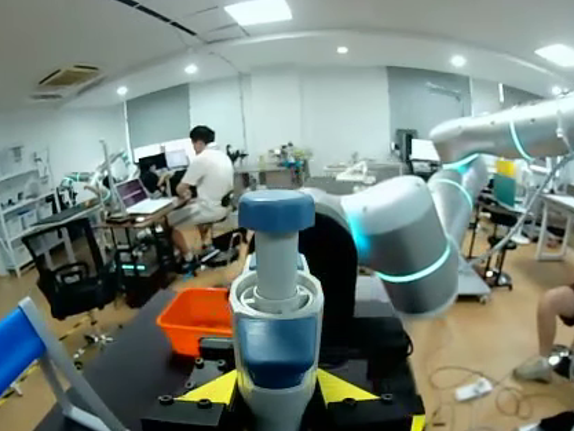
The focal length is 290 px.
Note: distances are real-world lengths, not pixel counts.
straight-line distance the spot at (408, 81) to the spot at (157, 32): 416 cm
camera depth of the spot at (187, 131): 552 cm
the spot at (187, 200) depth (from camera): 251 cm
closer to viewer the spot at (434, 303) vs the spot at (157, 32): the spot at (434, 303)
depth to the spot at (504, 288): 205 cm
